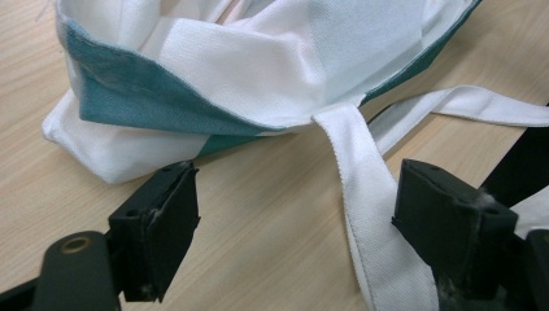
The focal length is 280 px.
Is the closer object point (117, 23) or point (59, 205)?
point (117, 23)

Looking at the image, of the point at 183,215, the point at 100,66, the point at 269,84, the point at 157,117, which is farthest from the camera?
the point at 269,84

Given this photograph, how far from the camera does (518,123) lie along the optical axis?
200mm

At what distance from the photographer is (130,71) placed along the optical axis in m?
0.112

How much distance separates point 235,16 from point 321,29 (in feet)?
0.197

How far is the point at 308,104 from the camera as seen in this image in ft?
0.536

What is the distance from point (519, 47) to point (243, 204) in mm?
265

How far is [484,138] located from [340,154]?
145mm

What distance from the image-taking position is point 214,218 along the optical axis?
0.162 m

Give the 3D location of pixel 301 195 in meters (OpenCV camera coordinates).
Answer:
(0.017, 0.024, 0.171)

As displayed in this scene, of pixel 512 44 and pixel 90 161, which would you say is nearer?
pixel 90 161

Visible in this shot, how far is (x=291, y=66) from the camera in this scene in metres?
0.157

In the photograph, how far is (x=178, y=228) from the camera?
83 millimetres

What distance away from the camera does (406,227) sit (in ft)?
0.284

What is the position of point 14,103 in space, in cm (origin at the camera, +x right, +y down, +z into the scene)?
(-17.0, -3.4, 18.4)

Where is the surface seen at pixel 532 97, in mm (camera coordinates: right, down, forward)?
(199, -45, 215)

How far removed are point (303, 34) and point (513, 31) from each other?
21.4 cm

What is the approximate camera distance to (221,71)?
0.146 metres

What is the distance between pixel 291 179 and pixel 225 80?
70 mm

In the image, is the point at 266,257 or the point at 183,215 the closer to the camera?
the point at 183,215

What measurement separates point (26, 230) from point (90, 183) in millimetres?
38

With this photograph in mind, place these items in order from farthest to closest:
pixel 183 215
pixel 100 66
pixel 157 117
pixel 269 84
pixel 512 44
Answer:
1. pixel 512 44
2. pixel 269 84
3. pixel 157 117
4. pixel 100 66
5. pixel 183 215

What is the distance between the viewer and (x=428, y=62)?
197 mm
